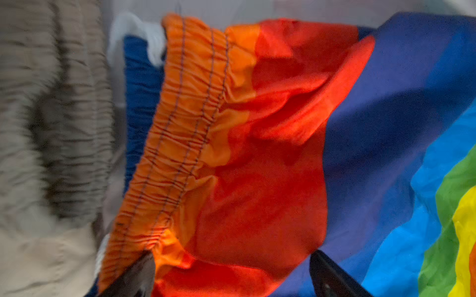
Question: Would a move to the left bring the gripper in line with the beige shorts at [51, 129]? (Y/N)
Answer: Y

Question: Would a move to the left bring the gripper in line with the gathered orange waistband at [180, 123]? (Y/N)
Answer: Y

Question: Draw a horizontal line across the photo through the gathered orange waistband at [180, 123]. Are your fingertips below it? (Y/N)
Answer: Y

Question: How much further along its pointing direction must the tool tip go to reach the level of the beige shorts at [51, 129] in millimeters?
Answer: Approx. 28 mm

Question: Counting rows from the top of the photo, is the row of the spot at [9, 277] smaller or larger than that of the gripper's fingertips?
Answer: Larger

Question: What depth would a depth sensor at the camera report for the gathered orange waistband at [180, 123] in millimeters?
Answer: Approx. 87 mm

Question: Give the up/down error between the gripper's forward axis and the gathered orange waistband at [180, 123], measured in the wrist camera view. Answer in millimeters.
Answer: 65 mm up

